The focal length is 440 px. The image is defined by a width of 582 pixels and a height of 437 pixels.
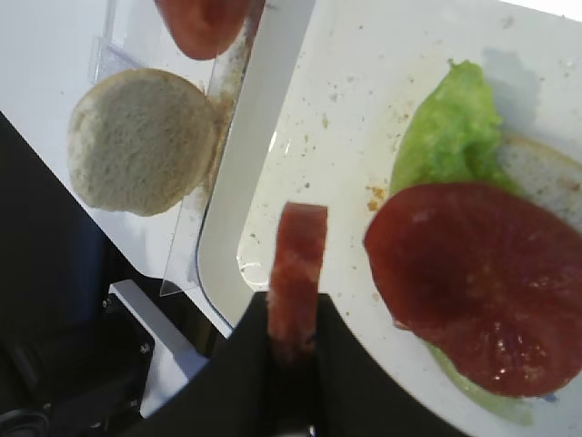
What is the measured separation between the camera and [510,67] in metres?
0.16

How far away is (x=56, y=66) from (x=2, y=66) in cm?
16.7

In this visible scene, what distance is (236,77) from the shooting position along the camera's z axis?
0.26m

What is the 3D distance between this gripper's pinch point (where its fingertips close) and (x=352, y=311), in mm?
107

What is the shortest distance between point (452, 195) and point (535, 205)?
0.084 ft

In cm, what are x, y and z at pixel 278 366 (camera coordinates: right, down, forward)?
(-0.3, 3.2, 8.9)

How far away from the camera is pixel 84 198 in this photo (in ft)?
0.77

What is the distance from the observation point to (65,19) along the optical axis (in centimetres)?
40.9

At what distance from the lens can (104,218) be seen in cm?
40.0

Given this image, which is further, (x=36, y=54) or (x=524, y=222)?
(x=36, y=54)

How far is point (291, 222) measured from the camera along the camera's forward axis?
9.7 centimetres

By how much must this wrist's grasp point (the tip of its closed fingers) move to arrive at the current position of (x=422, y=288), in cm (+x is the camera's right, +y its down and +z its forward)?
(4.6, -0.4, 3.7)

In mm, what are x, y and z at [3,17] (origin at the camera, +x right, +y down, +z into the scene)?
(-339, -218, 520)

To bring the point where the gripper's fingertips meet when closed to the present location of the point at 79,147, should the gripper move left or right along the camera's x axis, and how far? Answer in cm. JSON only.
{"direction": "left", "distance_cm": 10.6}

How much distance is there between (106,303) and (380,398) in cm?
42.6

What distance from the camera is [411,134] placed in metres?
0.16

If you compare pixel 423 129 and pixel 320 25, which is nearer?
pixel 423 129

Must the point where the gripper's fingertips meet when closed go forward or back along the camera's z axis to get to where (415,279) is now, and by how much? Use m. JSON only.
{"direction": "forward", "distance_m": 0.038}

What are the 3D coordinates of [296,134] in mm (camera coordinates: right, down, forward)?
(2, -37, 232)

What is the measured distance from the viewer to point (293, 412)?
3.54 inches

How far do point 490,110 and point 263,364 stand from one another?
0.371 feet

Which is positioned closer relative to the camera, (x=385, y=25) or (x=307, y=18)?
(x=385, y=25)

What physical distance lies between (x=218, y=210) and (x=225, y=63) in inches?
3.52

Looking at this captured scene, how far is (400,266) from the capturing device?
15.8 cm

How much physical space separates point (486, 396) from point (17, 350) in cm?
36.2

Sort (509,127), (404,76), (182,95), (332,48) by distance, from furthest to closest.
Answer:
(182,95)
(332,48)
(404,76)
(509,127)

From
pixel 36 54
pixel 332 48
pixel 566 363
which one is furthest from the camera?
pixel 36 54
